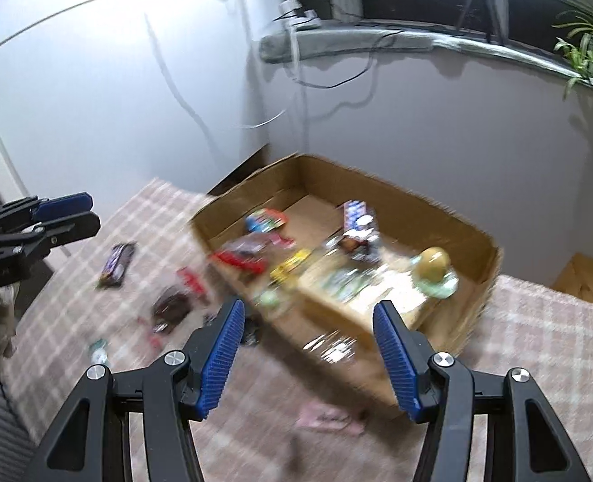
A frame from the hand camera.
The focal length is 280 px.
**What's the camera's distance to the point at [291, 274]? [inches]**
In this image, the depth of the point at [291, 274] is roughly 10.4 in.

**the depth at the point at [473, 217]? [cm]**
The distance between the lens and the point at [473, 217] is 61.7 cm.

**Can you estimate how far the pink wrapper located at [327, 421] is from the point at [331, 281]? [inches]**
The distance separating the point at [331, 281] and the pink wrapper located at [327, 421] is roughly 4.5 in.

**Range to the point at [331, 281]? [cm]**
The point at [331, 281] sits 22.8 cm from the camera.

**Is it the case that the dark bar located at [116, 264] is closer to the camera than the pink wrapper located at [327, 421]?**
No

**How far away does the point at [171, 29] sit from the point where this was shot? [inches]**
The estimated depth of the point at [171, 29] from the camera is 15.9 in.

